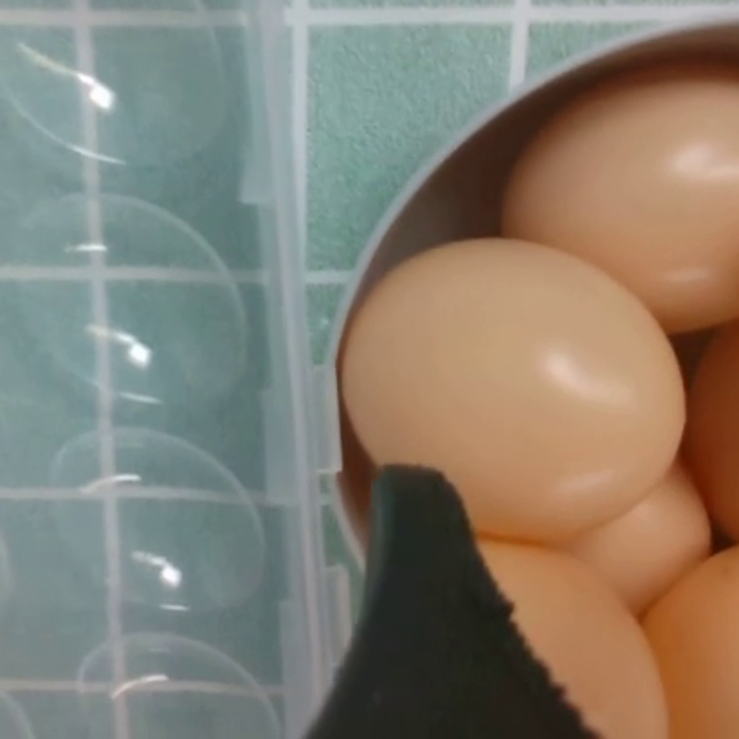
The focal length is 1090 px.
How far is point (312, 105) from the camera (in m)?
0.197
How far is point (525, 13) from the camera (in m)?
0.189
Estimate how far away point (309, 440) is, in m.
0.161
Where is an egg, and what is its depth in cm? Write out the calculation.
Position in the image: (666, 179)
Opposite edges: (615, 276), (721, 65)
Size in pixels = √((721 − 615)² + (276 − 65)²) = 236 px
True size ≈ 3.5 cm
Depth = focal length × true size ÷ size in pixels = 1090 × 3.5 ÷ 236 = 16.2 cm
